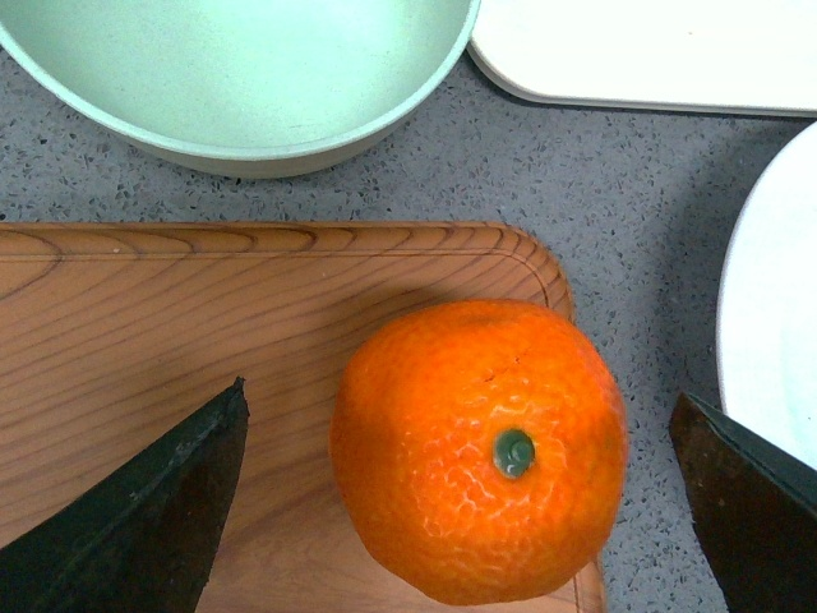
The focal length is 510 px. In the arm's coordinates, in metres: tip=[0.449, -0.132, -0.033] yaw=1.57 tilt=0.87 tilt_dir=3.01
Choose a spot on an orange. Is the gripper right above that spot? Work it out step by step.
Orange: pixel (478, 433)
Going straight down, the gripper lands at: (459, 406)
Error right in the picture ≈ 0.003 m
Error up in the picture ≈ -0.006 m
Picture right, in the arm's axes = (cos(yaw), sin(yaw)) = (cos(1.57), sin(1.57)) = (0.001, 1.000)
Picture up, in the arm's axes = (-sin(yaw), cos(yaw)) = (-1.000, 0.001)
Move = error right × picture right + error up × picture up = 0.003 × (0.001, 1.000) + (-0.006) × (-1.000, 0.001) = (0.006, 0.003) m
New position = tip + move = (0.449, -0.132) + (0.006, 0.003) = (0.455, -0.129) m
Distance to move = √(0.006² + 0.003²) = 0.007 m
Lined up (within 0.02 m)? 0.007 < 0.02, so yes
